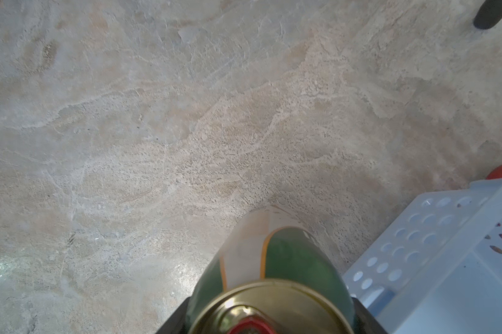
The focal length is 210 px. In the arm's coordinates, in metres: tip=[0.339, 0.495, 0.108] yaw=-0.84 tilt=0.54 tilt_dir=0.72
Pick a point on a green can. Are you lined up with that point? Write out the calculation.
Green can: at (260, 281)
Where the gripper would land: (270, 306)
Offset right in the image ≈ -0.004 m
Offset up in the image ≈ 0.022 m
Image right, in the arm's axes = (cos(yaw), sin(yaw)) = (cos(-0.84), sin(-0.84)) = (0.667, -0.745)
Image up, in the arm's axes = (-sin(yaw), cos(yaw)) = (0.745, 0.667)
Move = offset right · image right + offset up · image up = -0.004 · (0.667, -0.745) + 0.022 · (0.745, 0.667) = (0.014, 0.018) m
Goal = tip + move = (0.339, 0.495) + (0.014, 0.018) = (0.353, 0.513) m
Length of the move = √(0.014² + 0.018²) = 0.023 m
Lined up (within 0.02 m)? 0.023 ≥ 0.02, so no
